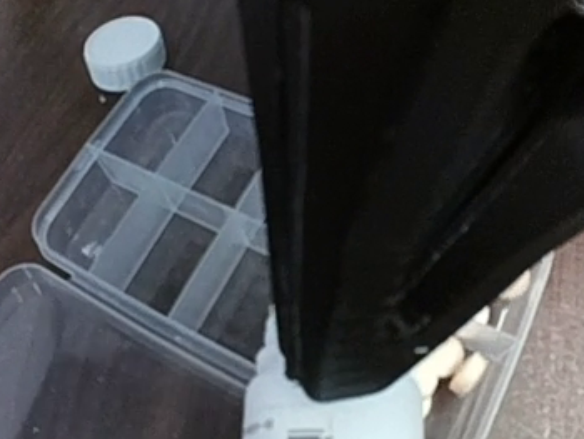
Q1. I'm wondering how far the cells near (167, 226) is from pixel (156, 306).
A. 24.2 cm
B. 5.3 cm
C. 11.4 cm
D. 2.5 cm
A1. D. 2.5 cm

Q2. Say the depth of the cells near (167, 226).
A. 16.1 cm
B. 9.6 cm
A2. A. 16.1 cm

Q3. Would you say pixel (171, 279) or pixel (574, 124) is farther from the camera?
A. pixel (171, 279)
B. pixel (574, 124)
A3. A. pixel (171, 279)

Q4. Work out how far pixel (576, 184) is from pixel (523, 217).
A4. 0.8 cm

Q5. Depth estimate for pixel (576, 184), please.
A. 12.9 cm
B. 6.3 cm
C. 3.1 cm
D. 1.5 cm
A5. B. 6.3 cm

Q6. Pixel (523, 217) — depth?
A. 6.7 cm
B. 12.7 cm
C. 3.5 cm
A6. A. 6.7 cm

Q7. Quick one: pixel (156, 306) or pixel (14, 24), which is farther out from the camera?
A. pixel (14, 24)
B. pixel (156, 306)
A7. A. pixel (14, 24)

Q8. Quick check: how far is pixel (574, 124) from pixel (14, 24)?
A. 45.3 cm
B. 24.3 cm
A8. B. 24.3 cm

